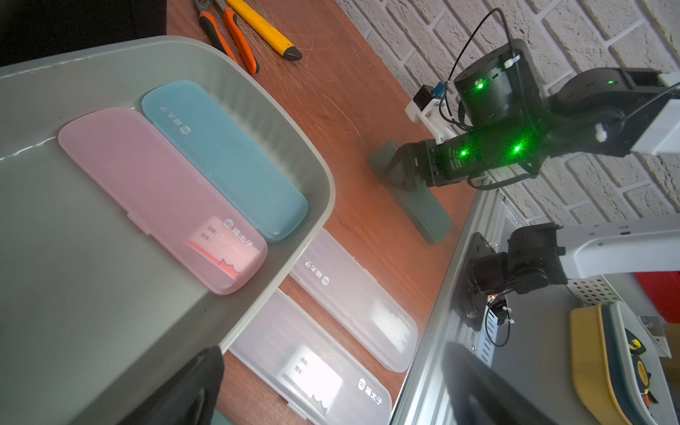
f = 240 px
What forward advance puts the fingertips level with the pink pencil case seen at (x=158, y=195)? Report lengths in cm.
16.6 cm.
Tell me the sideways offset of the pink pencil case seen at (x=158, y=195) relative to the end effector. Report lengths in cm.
Left 18.1 cm.
